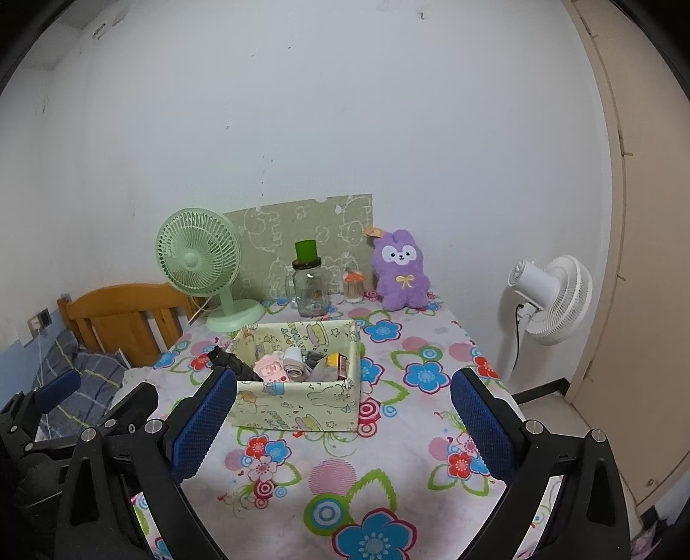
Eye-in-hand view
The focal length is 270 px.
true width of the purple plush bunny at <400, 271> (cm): 13
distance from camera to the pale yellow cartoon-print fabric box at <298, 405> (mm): 312
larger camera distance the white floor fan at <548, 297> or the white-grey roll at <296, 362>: white floor fan
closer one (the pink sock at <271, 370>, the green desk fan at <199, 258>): pink sock
